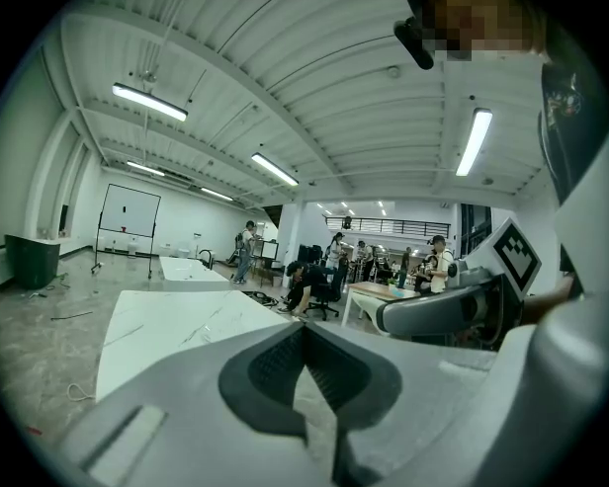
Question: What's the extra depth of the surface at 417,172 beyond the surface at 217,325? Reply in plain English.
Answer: The surface at 417,172 is farther by 1.78 metres.

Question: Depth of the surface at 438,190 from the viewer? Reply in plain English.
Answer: It's 2.34 metres away.

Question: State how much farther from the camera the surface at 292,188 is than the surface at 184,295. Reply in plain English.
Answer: 3.68 metres more distance.

